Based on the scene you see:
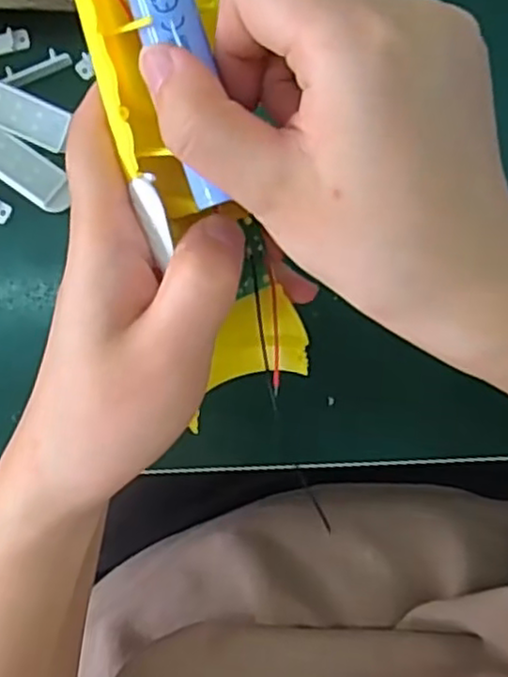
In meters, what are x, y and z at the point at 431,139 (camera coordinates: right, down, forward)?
(0.042, -0.047, 0.167)

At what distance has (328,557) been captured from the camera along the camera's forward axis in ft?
1.24

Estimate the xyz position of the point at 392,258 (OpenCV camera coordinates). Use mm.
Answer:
(35, -21, 180)

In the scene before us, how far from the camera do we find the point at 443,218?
0.575ft

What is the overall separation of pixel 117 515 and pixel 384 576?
16.2cm

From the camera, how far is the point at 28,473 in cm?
22.0

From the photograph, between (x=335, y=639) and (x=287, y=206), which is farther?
(x=335, y=639)

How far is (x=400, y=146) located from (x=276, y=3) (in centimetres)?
4.5

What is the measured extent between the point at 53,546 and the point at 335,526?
196 mm

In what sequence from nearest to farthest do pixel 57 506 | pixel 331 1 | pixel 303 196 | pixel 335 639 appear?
pixel 331 1, pixel 303 196, pixel 57 506, pixel 335 639

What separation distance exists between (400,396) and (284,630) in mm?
133

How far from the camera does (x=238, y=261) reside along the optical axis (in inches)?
8.05

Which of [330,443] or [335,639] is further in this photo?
[330,443]

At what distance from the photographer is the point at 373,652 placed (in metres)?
0.33

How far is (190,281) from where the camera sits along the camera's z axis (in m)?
0.19

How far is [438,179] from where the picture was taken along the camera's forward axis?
17.1 centimetres

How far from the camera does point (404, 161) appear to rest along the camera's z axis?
165mm

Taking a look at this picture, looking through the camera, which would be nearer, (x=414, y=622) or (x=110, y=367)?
(x=110, y=367)

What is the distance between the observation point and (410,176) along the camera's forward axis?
0.549 ft

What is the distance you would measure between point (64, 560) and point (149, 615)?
163mm

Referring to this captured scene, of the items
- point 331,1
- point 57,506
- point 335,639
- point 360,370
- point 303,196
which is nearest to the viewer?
point 331,1

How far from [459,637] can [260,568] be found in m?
0.10

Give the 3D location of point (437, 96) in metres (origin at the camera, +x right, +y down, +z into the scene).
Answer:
(0.044, -0.058, 0.167)
